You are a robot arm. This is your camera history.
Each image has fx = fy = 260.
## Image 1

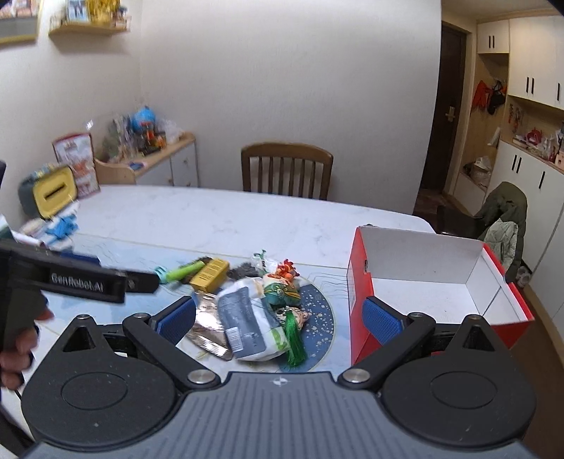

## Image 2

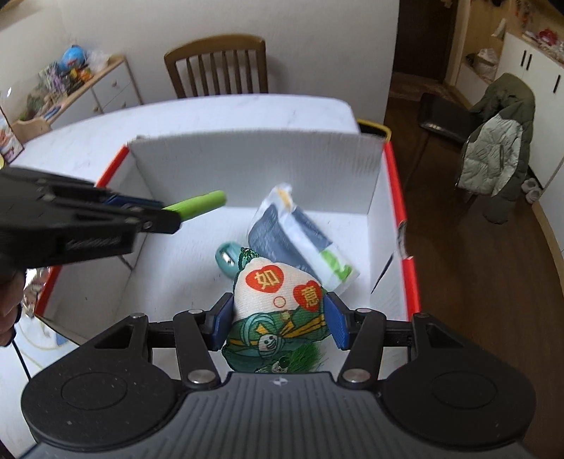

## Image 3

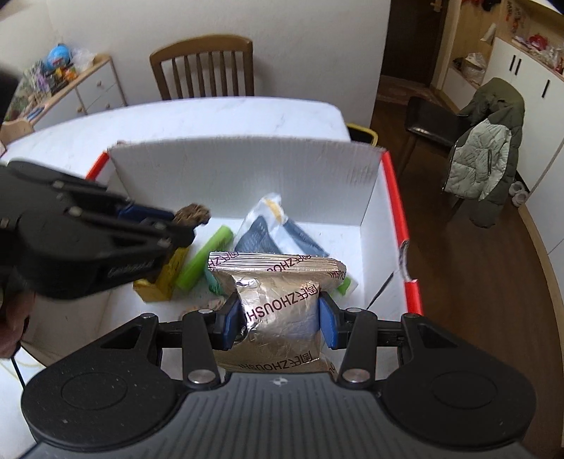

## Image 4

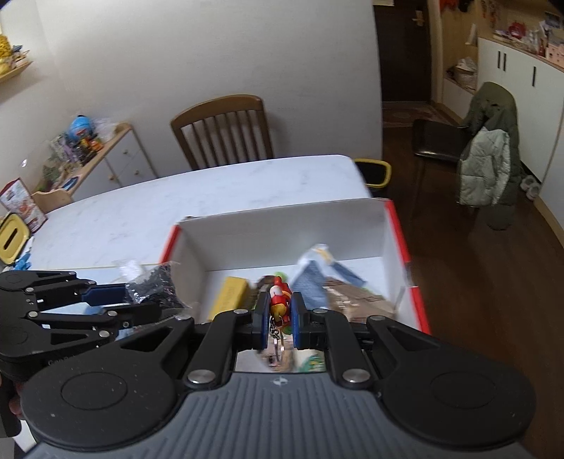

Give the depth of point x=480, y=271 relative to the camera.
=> Around 1042 millimetres.
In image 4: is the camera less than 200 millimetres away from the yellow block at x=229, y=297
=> No.
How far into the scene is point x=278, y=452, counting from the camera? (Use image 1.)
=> Around 34 millimetres.
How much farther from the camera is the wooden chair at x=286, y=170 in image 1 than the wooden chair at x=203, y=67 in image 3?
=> 388 millimetres.
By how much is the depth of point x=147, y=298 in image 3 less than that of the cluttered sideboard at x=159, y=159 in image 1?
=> 773 millimetres.
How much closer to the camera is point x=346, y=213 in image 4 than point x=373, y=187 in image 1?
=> 1076 millimetres.
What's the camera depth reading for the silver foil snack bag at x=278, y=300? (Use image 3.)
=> Around 128 millimetres.
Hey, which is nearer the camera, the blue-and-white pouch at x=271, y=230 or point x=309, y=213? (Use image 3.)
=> The blue-and-white pouch at x=271, y=230.
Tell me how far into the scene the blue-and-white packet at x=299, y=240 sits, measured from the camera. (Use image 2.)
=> Around 220 millimetres.
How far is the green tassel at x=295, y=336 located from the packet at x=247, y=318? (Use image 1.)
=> Around 67 millimetres.
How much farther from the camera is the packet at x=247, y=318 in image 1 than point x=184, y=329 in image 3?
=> 253 millimetres.
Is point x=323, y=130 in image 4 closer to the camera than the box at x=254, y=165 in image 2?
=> No.
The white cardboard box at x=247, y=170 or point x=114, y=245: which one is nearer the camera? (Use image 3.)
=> Point x=114, y=245.
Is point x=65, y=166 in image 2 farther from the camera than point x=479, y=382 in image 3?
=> Yes.
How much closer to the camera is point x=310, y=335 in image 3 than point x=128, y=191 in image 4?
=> 550 millimetres.
